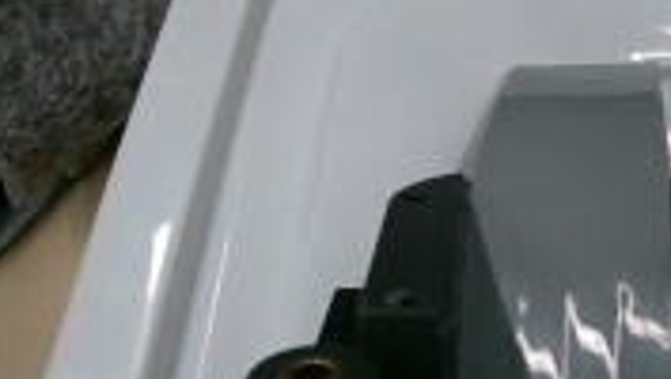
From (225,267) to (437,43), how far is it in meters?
0.06

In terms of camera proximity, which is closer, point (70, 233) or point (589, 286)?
point (589, 286)

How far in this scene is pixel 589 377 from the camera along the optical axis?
77 millimetres

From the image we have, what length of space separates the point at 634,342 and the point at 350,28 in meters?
0.10

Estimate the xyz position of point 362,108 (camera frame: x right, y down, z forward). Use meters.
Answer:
(0.005, -0.014, 0.148)

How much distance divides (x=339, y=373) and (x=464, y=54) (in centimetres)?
9.9

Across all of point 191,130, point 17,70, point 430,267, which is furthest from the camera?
point 17,70

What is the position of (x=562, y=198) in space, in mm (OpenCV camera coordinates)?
(25, 1, 86)

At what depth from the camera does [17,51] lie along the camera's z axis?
28.2 cm

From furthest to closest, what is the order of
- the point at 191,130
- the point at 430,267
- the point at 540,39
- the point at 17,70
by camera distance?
1. the point at 17,70
2. the point at 540,39
3. the point at 191,130
4. the point at 430,267

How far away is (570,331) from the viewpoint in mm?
79

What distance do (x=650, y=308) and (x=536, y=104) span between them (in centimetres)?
3.0

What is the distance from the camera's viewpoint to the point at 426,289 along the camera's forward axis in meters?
0.07

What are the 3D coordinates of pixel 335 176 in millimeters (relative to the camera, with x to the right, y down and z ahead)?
(0, -2, 138)

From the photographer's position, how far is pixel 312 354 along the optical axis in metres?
0.07

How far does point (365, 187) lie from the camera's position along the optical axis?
13.6cm

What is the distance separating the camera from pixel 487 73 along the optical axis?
0.494 feet

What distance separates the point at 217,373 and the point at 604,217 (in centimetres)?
5.9

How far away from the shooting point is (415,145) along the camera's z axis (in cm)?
14.0

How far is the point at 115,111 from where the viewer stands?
0.30 m

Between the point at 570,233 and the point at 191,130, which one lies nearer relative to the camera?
the point at 570,233

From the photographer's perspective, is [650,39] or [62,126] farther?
[62,126]

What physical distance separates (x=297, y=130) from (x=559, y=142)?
0.06 m
